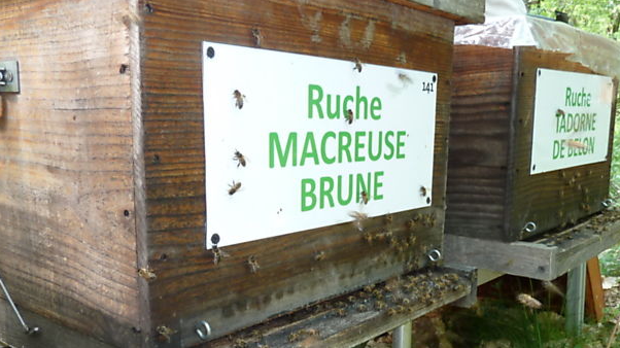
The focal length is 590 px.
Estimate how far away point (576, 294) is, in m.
1.22
